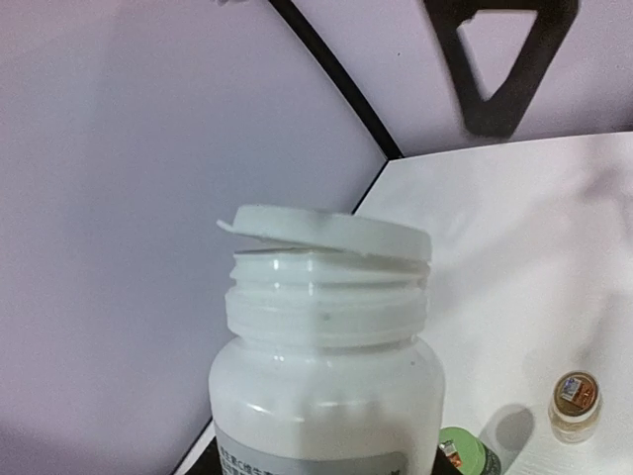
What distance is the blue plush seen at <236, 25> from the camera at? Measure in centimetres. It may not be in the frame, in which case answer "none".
none

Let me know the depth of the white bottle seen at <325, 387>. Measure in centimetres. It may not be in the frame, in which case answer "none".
5.1 cm.

